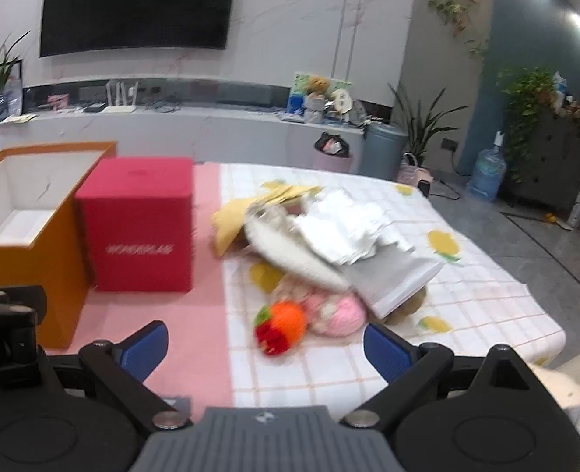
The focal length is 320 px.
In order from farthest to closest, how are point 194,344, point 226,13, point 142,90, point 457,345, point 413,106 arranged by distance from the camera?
point 413,106 > point 142,90 > point 226,13 > point 457,345 > point 194,344

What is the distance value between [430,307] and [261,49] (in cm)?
187.4

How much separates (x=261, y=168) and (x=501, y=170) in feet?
7.788

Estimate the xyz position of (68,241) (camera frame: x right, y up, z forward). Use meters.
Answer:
(-0.212, -0.004, 0.264)

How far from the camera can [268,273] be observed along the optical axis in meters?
0.424

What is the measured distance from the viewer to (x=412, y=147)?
212.4cm

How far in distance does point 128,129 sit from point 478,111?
257.3 centimetres

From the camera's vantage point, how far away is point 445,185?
2420mm

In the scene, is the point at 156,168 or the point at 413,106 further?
the point at 413,106

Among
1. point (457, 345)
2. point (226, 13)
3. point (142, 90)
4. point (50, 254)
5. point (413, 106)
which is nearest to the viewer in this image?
point (50, 254)

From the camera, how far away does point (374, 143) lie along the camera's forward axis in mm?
1784

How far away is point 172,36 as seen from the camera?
1.536 m

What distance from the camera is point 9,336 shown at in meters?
0.067

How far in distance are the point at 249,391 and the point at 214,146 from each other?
5.537 feet

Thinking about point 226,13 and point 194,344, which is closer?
point 194,344

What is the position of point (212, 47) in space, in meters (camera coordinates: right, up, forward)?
(-0.425, 1.089, 1.626)

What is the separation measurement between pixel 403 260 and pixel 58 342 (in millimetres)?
390

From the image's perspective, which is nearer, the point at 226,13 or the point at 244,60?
the point at 226,13

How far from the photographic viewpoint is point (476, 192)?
239.4 centimetres

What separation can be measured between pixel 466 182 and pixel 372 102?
3.747 ft

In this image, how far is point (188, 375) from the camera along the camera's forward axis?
27.4 cm

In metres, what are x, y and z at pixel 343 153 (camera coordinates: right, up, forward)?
(0.272, 0.412, 1.598)

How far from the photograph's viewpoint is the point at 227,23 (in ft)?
5.136
